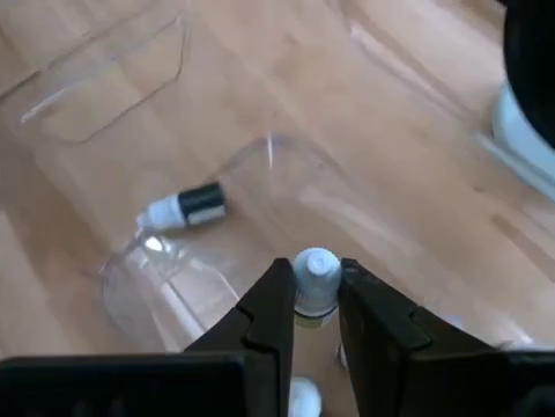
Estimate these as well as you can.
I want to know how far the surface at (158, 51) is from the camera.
10.9in.
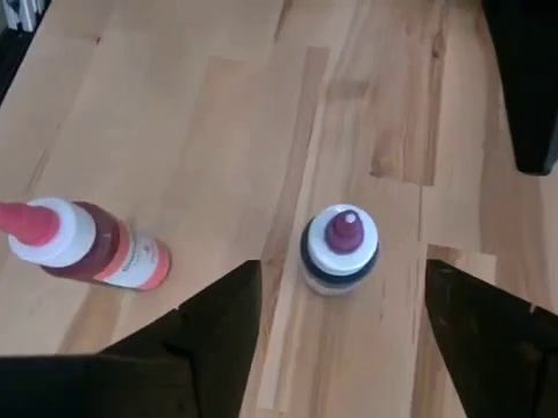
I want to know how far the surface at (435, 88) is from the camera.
10.6in.
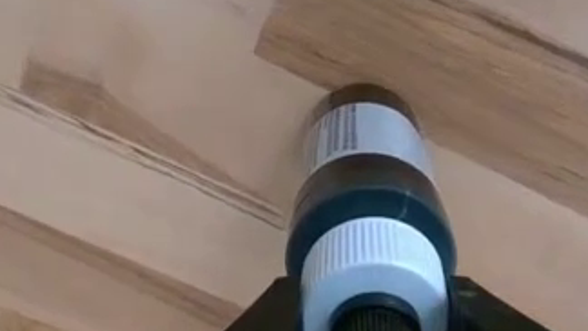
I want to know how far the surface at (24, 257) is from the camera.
8.6in.
